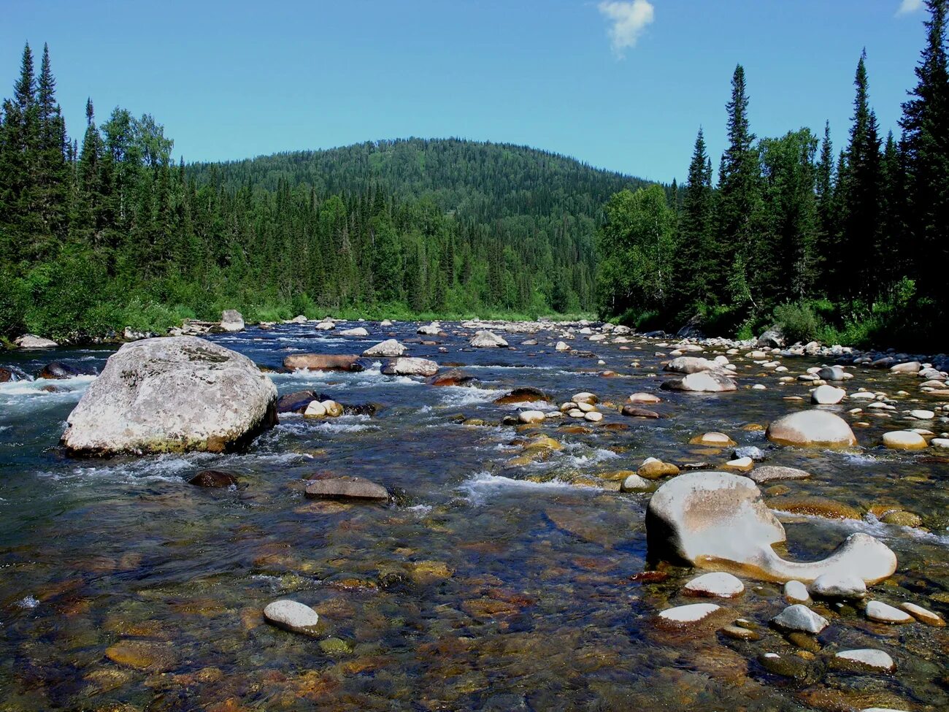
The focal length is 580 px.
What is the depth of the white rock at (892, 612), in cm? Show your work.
Edges: (864, 608), (914, 621)
Physical span ≈ 39.9 cm
Span in pixels = √((914 - 864)² + (621 - 608)²) = 52 px
Distance from the camera = focal length · physical span / span in pixels = 580 · 39.9 / 52 = 445.0 cm
